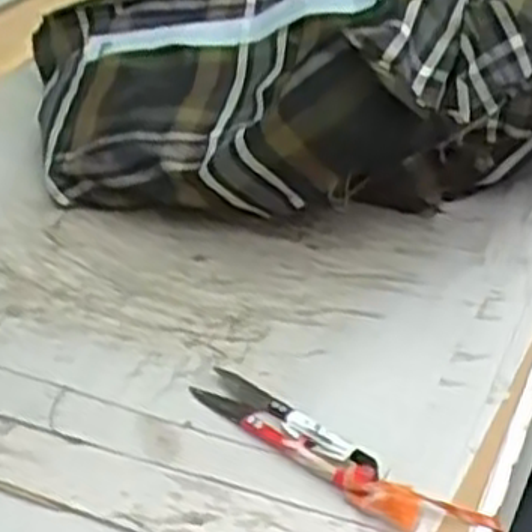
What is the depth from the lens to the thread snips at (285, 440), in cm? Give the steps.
Opposite edges: (191, 387), (367, 496)
Actual size across the line of sight ≈ 9.3 cm
Apparent size = √((367 − 191)² + (496 − 387)²) = 207 px
Focal length ≈ 980 px
Distance = focal length × actual size / apparent size = 980 × 9.3 / 207 = 44.0 cm
